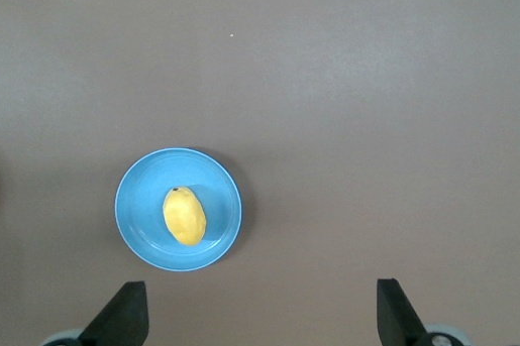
If the image were rotated a full 360 degrees, which side would the blue plate located at 166,168 be on, left or right? left
Which would leave more of the scene visible when the robot holds it up to its camera, the blue plate located at 166,168 or the yellow potato? the yellow potato
Could a hand that only just wraps around the yellow potato manage to wrap around the blue plate located at 166,168? no
